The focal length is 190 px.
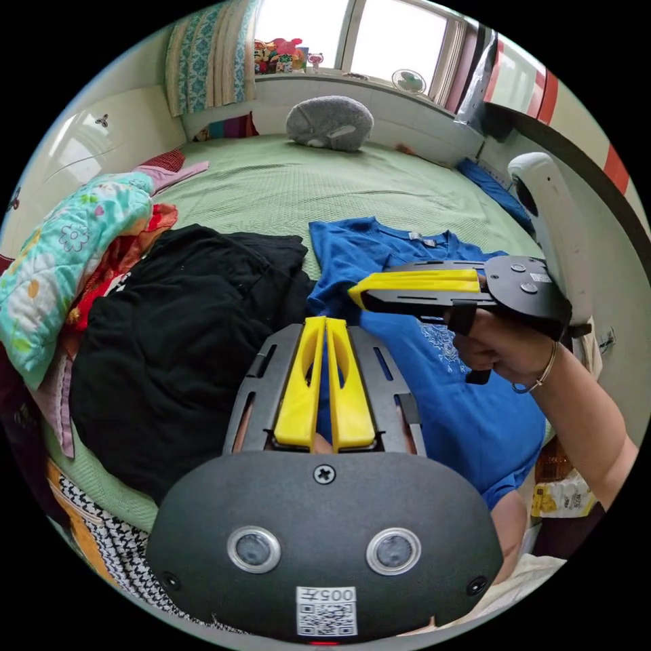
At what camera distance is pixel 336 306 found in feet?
0.855

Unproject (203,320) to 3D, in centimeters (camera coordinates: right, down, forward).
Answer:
(-14.4, -1.1, 19.1)

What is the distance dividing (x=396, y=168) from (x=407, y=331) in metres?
1.004

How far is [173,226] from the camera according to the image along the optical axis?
37.6 centimetres

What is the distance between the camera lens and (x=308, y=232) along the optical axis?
364 mm

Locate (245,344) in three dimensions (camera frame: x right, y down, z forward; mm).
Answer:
(-86, 15, 187)

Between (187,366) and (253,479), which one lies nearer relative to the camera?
(253,479)

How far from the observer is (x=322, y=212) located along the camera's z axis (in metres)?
0.409

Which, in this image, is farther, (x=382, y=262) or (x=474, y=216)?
(x=474, y=216)

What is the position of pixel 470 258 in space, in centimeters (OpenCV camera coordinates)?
(39.9, -20.1, 41.8)

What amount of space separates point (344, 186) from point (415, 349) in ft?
1.804

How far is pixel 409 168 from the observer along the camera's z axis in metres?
0.790

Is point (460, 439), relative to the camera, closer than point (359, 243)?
Yes

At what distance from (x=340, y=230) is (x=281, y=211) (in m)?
0.169

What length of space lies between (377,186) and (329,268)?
0.515 metres

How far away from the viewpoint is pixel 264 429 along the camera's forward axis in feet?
0.210

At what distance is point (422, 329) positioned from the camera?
29.3 centimetres

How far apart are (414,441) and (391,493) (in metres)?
0.024

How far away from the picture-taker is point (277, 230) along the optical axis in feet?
1.178

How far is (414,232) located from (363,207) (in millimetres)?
156

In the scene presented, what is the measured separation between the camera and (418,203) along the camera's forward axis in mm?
530

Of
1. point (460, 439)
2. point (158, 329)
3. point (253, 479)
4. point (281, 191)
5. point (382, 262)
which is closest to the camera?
point (253, 479)

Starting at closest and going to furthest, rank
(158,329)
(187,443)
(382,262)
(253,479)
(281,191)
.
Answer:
(253,479) → (187,443) → (158,329) → (382,262) → (281,191)
